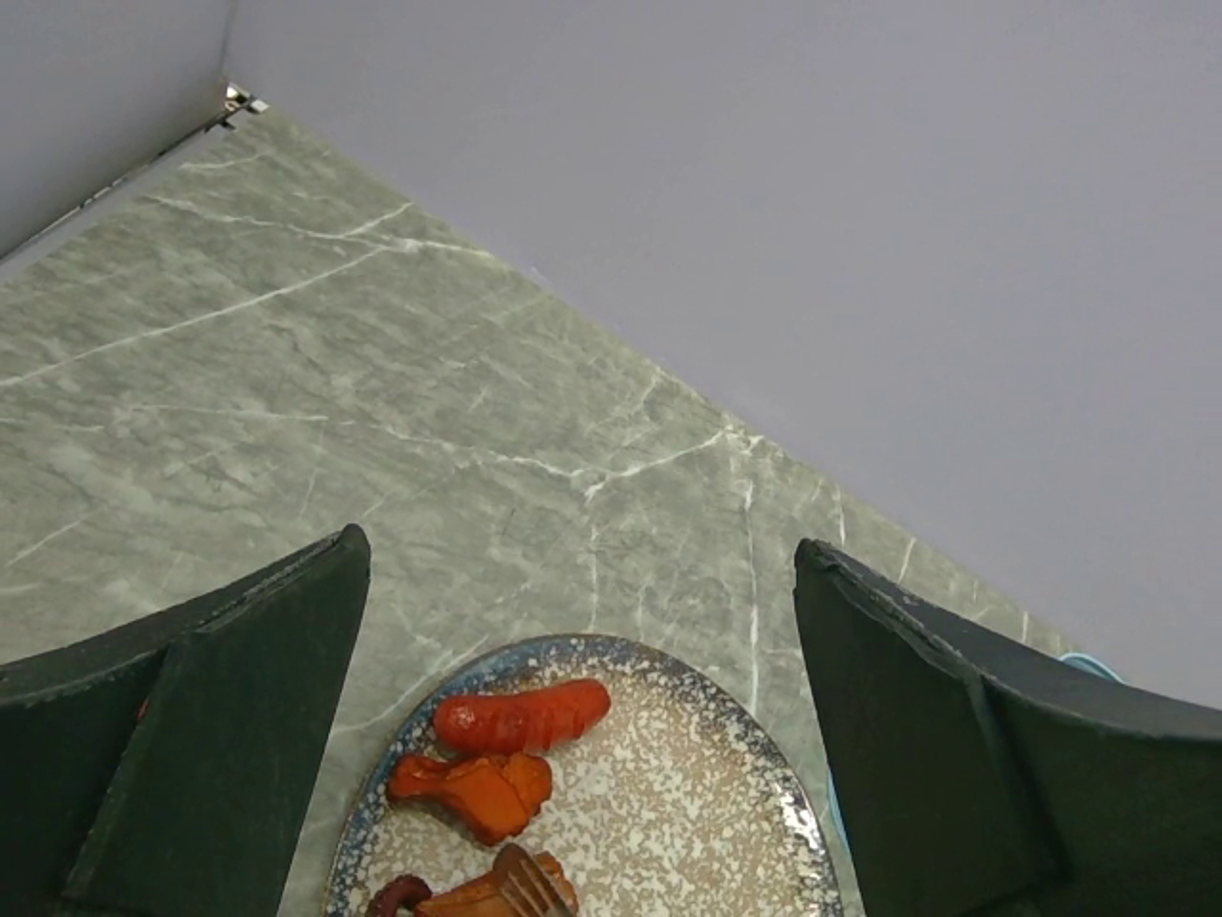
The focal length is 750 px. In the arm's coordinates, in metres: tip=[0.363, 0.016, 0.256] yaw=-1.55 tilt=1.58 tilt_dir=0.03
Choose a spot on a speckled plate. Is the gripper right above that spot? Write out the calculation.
Speckled plate: at (676, 812)
Where the gripper would land: (290, 822)
Offset right in the picture ≈ 0.190 m
Offset up in the picture ≈ 0.031 m
Picture right, in the arm's axes = (cos(yaw), sin(yaw)) = (cos(-1.55), sin(-1.55)) = (0.021, -1.000)
Picture up, in the arm's axes = (-sin(yaw), cos(yaw)) = (1.000, 0.021)
Move = offset right × picture right + offset up × picture up = 0.190 × (0.021, -1.000) + 0.031 × (1.000, 0.021) = (0.035, -0.189) m
Target = tip + move = (0.363, 0.016) + (0.035, -0.189) = (0.398, -0.173) m
Distance to move = √(0.035² + (-0.189)²) = 0.192 m
Lined up (within 0.02 m)? 0.192 ≥ 0.02, so no
